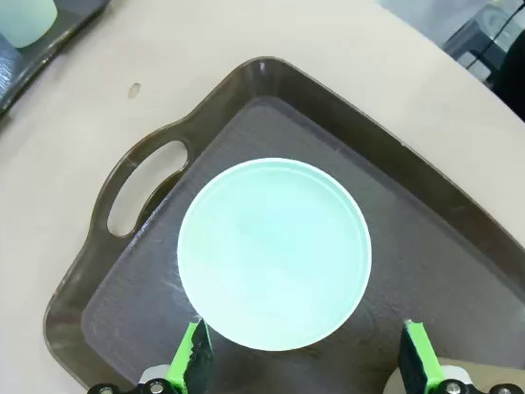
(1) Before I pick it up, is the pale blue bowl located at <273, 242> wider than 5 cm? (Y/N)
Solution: Y
